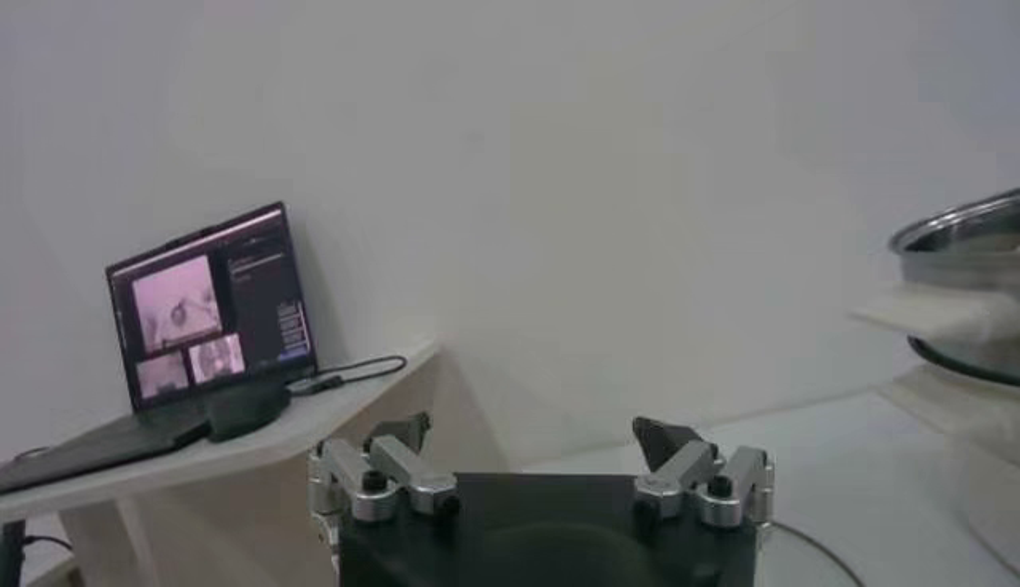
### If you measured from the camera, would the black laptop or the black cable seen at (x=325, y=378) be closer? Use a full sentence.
Between the black laptop and the black cable seen at (x=325, y=378), the lens is nearest to the black cable.

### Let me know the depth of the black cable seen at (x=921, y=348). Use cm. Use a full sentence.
The black cable seen at (x=921, y=348) is at a depth of 35.0 centimeters.

